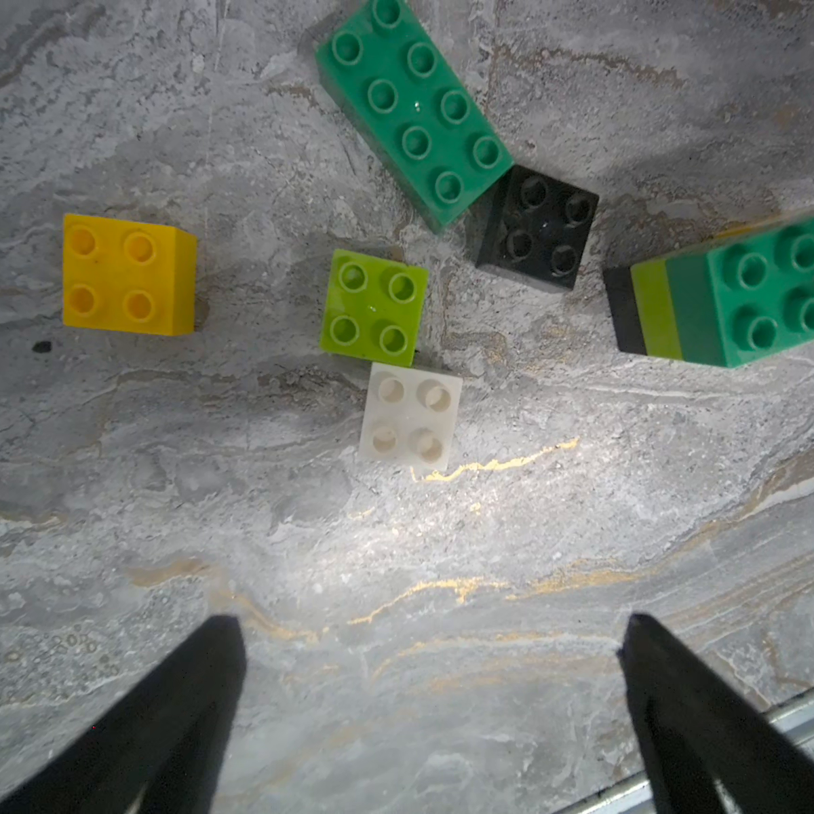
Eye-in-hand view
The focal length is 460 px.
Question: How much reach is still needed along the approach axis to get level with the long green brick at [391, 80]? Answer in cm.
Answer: Looks like 10.6 centimeters.

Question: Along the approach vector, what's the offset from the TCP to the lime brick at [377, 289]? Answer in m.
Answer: 0.086 meters forward.

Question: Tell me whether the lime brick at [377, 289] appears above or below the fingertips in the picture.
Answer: In the picture, the lime brick at [377, 289] is above the fingertips.

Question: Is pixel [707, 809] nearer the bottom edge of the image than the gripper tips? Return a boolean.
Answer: True.

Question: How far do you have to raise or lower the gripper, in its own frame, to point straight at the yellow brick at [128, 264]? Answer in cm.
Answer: The gripper should go 5.7 centimeters up.

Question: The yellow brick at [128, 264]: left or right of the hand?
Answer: I'd say left.

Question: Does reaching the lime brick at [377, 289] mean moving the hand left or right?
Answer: The lime brick at [377, 289]? left.

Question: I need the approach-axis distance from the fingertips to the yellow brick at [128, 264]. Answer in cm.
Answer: Approx. 7.9 centimeters.

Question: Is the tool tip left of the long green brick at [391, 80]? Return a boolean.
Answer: False

